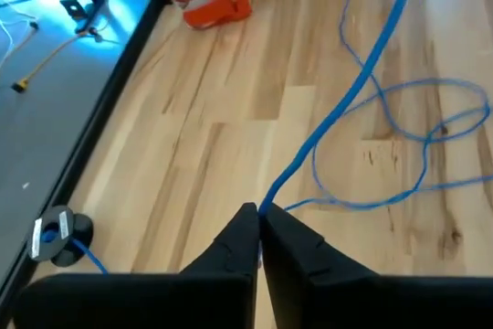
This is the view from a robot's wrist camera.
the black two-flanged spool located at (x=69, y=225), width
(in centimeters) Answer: 7.5 cm
